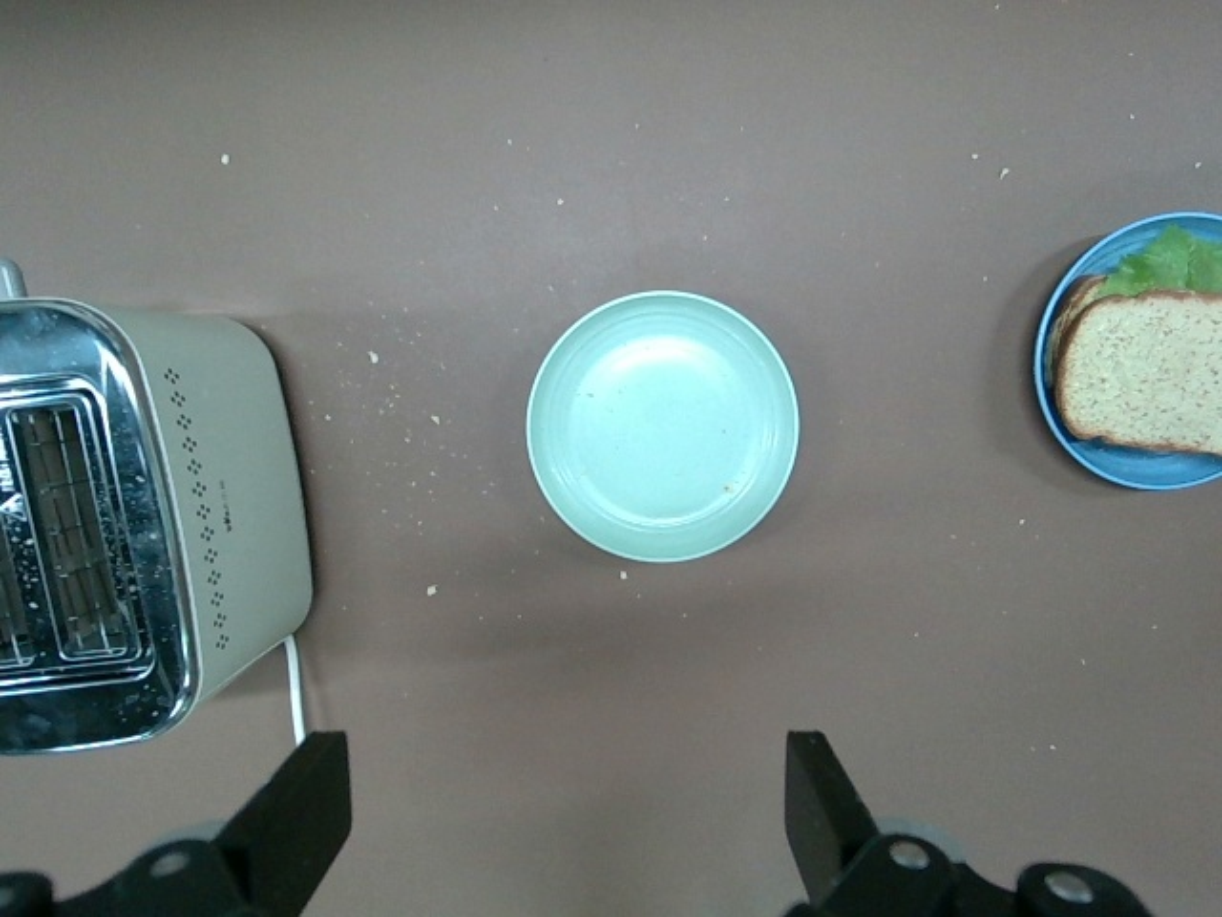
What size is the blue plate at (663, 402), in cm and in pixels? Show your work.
True size ≈ 19.7 cm
Edges: (527, 426), (797, 426)
Apparent size = 797 - 527 = 270 px
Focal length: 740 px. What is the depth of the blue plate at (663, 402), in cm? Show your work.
Depth = focal length * true size / apparent size = 740 * 19.7 / 270 = 54.0 cm
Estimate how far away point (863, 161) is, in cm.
53.1
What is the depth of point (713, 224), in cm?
53.8
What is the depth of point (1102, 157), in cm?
53.2
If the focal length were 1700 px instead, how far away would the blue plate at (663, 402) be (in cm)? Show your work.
Depth = focal length * true size / apparent size = 1700 * 19.7 / 270 = 124.0 cm
